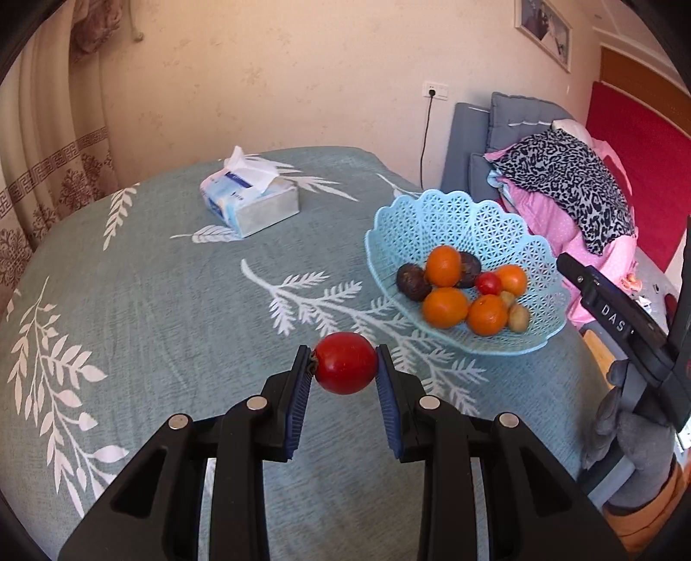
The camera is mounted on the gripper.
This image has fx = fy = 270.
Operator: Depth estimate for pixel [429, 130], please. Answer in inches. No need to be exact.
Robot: roughly 48in
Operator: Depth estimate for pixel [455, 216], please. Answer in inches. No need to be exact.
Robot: roughly 12in
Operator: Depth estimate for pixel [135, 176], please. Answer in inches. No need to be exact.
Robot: roughly 31in
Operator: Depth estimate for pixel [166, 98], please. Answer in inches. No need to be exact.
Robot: roughly 26in
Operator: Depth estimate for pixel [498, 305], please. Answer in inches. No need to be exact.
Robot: roughly 8in
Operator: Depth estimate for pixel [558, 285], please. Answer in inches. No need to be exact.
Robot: roughly 8in
